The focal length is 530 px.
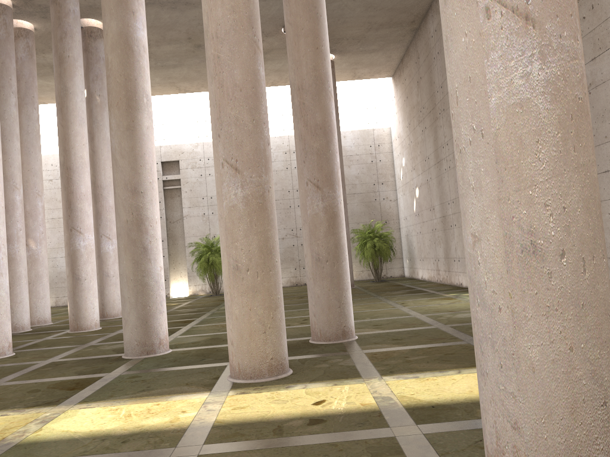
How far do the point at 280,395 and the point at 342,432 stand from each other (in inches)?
61.0

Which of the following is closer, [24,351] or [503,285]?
[503,285]

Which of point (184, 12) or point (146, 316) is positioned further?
point (184, 12)

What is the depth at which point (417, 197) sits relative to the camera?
2428 cm

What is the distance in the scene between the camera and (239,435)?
4733mm

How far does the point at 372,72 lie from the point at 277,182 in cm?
757

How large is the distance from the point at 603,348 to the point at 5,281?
11.5 m

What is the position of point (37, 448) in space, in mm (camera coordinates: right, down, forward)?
(-2443, 2018, 4830)

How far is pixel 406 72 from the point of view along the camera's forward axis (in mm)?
24326

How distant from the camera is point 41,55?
2121 cm

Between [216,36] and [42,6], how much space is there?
1364 cm

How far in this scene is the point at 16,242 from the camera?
1622 centimetres

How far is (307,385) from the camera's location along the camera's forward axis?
6.33 meters

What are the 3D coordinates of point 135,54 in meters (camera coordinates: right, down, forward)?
(-3.15, -3.24, 9.82)

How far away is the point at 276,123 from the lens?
2889 cm

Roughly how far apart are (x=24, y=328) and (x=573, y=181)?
1697cm

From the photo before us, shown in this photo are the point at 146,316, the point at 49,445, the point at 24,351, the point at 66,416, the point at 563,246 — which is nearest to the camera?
the point at 563,246

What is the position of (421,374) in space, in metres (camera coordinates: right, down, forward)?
(1.41, 1.77, 6.41)

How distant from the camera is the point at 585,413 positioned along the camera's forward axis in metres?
2.83

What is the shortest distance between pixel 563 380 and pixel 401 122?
24.3 meters

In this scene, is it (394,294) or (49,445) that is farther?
(394,294)

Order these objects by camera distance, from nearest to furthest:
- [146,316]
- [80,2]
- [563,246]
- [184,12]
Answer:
[563,246] < [146,316] < [80,2] < [184,12]

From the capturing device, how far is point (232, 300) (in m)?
6.93
